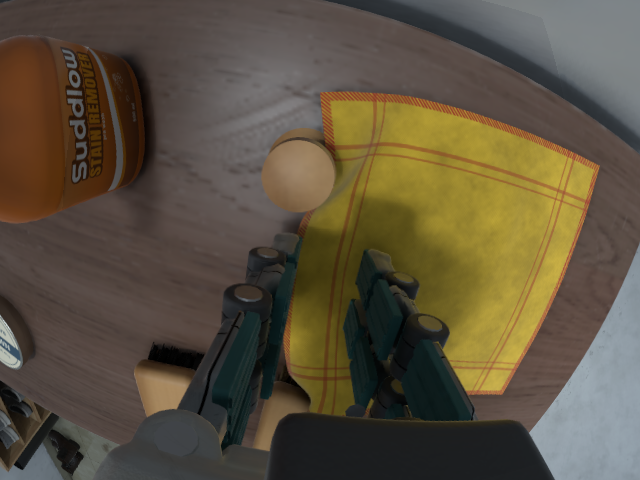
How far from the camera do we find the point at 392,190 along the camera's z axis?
178 millimetres

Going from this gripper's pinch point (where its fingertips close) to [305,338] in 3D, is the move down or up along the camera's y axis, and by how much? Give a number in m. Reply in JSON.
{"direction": "down", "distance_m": 0.027}

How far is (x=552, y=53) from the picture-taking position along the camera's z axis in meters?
0.131

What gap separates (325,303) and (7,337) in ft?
0.969

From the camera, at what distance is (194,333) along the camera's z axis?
0.689 ft

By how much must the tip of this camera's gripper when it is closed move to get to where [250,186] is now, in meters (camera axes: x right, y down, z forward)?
(-0.040, -0.059, 0.031)

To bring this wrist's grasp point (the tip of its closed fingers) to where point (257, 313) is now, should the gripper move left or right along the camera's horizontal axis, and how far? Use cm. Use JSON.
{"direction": "left", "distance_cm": 1.9}

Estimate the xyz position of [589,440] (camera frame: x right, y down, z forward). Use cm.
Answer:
(104.2, 77.5, 79.5)

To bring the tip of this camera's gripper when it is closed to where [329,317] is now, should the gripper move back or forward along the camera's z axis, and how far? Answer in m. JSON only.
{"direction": "forward", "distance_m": 0.039}

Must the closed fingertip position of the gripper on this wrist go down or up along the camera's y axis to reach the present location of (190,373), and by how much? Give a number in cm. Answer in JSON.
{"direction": "down", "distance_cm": 5.7}

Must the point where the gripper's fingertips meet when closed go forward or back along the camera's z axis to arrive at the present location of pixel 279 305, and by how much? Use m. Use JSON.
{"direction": "back", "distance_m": 0.047}

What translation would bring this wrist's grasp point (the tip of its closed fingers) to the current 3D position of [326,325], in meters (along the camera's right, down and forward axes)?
(0.002, 0.020, 0.038)

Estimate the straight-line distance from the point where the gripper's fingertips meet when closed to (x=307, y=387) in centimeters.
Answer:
6.7

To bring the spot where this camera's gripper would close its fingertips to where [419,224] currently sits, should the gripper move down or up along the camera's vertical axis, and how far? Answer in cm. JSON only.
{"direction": "up", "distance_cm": 3.8}

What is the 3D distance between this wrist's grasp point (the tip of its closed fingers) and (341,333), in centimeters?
4.9

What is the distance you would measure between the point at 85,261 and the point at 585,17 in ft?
1.047

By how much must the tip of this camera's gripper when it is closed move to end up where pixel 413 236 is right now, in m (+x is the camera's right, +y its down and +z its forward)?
(0.052, -0.032, 0.038)

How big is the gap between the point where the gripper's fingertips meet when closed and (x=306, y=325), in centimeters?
4.5

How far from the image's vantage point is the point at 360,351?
0.129m

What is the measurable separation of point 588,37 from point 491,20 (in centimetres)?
5.3
